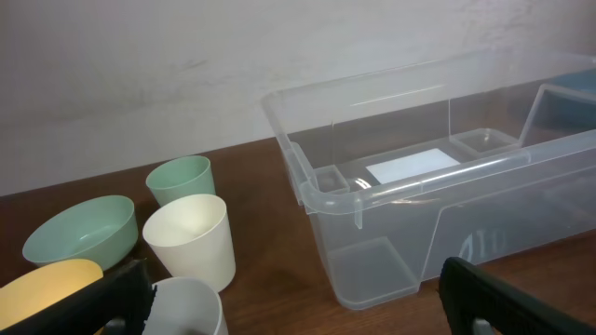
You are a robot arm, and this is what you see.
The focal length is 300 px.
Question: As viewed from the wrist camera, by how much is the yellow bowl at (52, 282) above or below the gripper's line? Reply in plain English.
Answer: According to the wrist camera, the yellow bowl at (52, 282) sits relative to the claw's center line at 0.17 metres down.

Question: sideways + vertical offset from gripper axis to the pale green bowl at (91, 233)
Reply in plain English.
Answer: To line the gripper up with the pale green bowl at (91, 233) in its own frame, it should move 0.29 metres left and 0.19 metres down.

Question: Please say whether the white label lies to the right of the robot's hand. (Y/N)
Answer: Y

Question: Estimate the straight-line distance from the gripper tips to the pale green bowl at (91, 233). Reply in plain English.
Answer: The Euclidean distance from the gripper fingertips to the pale green bowl at (91, 233) is 0.43 metres.

